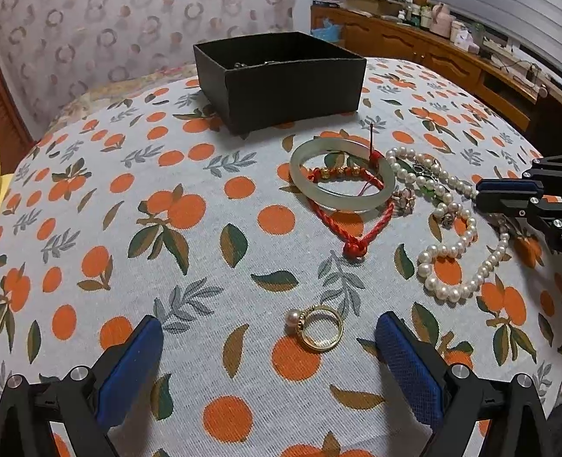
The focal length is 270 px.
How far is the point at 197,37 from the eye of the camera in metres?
1.538

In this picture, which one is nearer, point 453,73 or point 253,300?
point 253,300

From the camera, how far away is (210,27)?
1519 mm

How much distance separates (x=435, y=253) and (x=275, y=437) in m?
0.125

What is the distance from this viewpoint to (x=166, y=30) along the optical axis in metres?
1.386

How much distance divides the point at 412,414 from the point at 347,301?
65mm

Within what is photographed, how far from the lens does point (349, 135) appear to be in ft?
0.684

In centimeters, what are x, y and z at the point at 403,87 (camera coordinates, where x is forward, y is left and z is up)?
(29.8, -16.8, 19.2)

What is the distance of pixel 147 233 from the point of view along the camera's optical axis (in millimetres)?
144

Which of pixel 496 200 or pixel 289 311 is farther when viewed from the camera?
pixel 496 200

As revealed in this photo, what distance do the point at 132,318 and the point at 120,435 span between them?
6.0 centimetres

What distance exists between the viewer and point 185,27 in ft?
4.702

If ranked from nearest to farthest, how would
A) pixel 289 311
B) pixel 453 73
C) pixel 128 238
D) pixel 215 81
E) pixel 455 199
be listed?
pixel 289 311 → pixel 128 238 → pixel 455 199 → pixel 215 81 → pixel 453 73

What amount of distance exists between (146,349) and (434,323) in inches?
5.29

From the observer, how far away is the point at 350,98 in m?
0.221

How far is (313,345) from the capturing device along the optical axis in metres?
0.107

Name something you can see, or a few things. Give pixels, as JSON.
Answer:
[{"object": "ring", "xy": [320, 328]}]

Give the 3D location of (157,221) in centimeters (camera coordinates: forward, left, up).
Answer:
(15.0, 7.4, 0.5)
